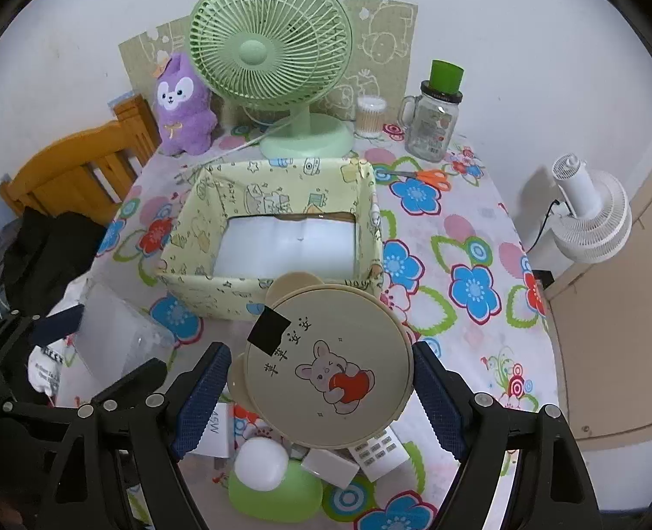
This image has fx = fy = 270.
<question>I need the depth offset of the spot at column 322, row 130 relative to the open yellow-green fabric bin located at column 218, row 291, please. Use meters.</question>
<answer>0.235 metres.</answer>
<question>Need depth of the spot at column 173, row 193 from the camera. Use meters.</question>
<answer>0.397 metres.</answer>
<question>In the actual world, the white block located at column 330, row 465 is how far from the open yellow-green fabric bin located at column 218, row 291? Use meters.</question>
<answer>0.175 metres.</answer>
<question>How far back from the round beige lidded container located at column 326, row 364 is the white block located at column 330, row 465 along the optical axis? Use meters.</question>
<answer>0.069 metres.</answer>
